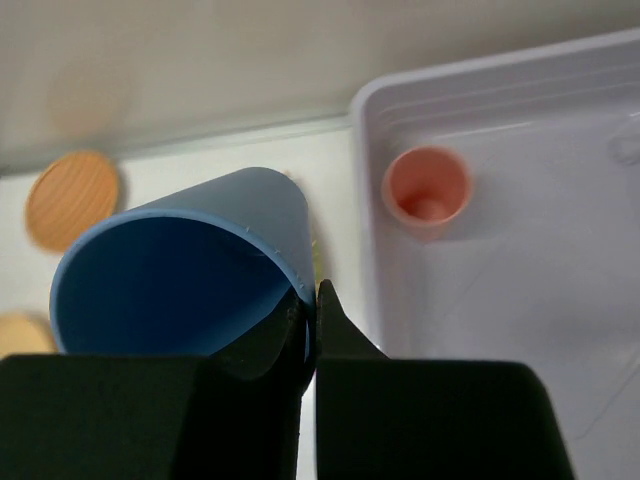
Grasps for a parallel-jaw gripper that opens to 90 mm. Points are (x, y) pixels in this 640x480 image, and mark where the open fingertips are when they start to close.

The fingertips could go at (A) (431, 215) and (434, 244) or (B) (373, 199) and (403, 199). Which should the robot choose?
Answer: A

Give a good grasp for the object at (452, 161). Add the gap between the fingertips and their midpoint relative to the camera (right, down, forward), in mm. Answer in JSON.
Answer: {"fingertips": [[396, 242], [418, 205]], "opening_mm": 47, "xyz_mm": [86, -14, 432]}

